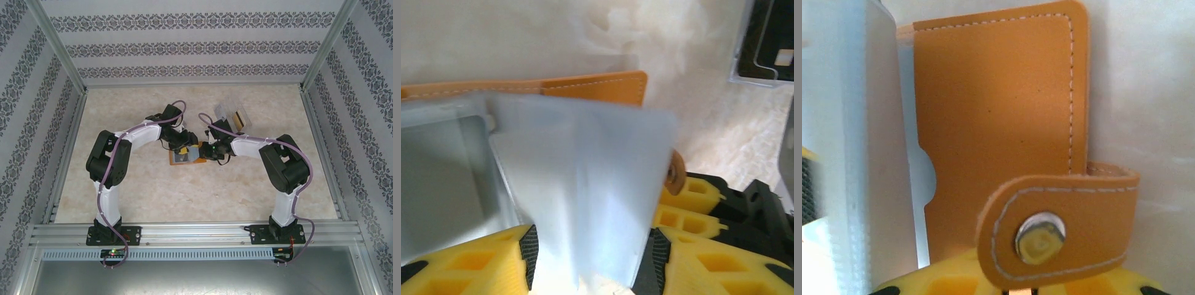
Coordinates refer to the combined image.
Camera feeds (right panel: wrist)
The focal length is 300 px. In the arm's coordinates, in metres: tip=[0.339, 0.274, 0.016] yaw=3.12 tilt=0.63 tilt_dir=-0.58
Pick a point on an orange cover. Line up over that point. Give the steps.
Orange cover: at (996, 109)
Where the gripper would land: (1030, 247)
Gap right in the image ≈ -0.005 m
Gap up in the image ≈ 0.046 m
Image right, in the arm's axes = (cos(yaw), sin(yaw)) = (cos(3.12), sin(3.12)) = (-1.000, 0.022)
Image up, in the arm's axes = (-sin(yaw), cos(yaw)) = (-0.022, -1.000)
Move = gap right × image right + gap up × image up = -0.005 × (-1.000, 0.022) + 0.046 × (-0.022, -1.000) = (0.004, -0.046) m
Target = tip + move = (0.339, 0.274) + (0.004, -0.046) = (0.343, 0.228) m
Distance to move = √(0.004² + (-0.046)²) = 0.046 m
Lined up to begin with (within 0.02 m)? 0.046 ≥ 0.02, so no
